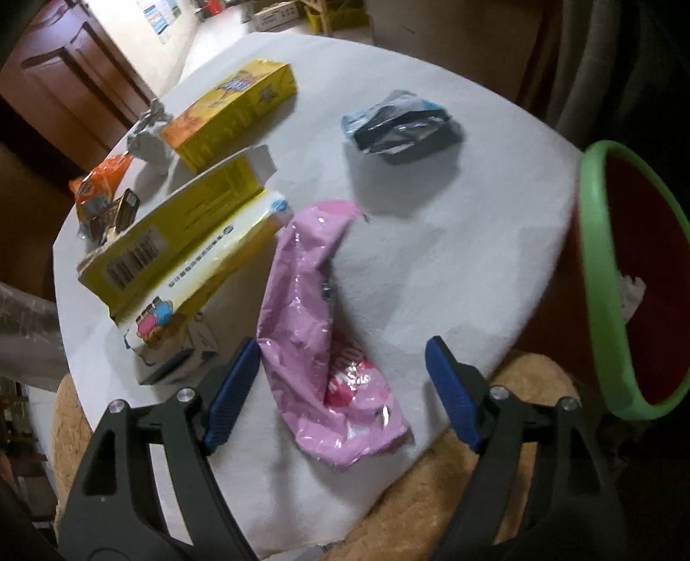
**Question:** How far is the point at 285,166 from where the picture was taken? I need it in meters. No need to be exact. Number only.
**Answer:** 0.19

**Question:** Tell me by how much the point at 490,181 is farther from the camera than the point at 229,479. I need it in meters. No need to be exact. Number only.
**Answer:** 0.04

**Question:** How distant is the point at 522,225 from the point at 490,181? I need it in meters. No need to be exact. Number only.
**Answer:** 0.04

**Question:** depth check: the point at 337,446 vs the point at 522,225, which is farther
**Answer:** point at 522,225

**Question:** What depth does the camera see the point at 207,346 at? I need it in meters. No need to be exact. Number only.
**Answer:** 0.14

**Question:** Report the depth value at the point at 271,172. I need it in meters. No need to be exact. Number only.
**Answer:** 0.16

